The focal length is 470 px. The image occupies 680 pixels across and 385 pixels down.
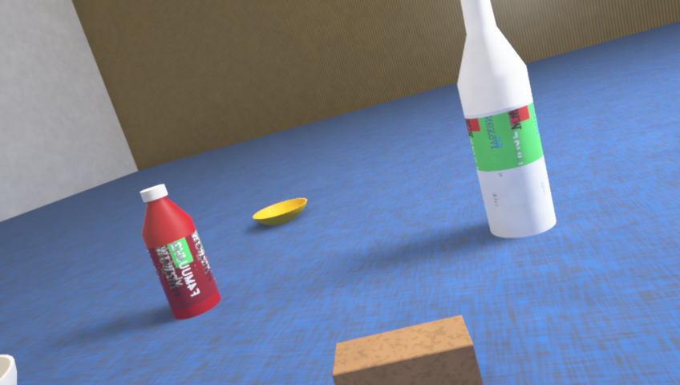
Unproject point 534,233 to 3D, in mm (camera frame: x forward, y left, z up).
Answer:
(536, -223, -47)

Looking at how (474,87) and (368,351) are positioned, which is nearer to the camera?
(368,351)

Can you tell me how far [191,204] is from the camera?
4.907 ft

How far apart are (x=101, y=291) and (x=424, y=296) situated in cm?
62.3

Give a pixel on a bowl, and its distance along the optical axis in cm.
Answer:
[280, 210], 98.4 cm

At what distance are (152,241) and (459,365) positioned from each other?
1.332 feet

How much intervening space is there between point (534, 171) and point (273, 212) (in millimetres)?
585

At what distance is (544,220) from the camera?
0.536m

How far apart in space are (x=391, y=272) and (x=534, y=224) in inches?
6.78

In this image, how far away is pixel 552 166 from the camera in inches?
30.50

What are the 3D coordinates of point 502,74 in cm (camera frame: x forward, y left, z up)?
(49.7, -17.3, 12.6)

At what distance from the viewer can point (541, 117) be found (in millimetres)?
1221

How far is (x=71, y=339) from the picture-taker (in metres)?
0.637

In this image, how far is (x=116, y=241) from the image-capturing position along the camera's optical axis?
4.126 feet

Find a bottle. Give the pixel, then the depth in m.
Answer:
[177, 256], 0.575 m

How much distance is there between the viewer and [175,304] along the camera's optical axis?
1.934 feet

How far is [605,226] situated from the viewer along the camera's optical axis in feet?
1.656

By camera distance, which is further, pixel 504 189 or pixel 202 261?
pixel 202 261

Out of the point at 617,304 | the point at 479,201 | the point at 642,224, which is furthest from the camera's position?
the point at 479,201
